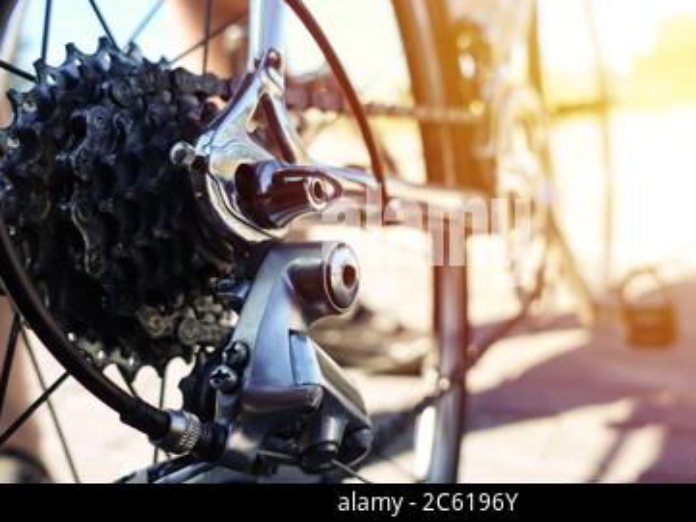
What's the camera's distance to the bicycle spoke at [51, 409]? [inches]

Its depth is about 20.2 inches.

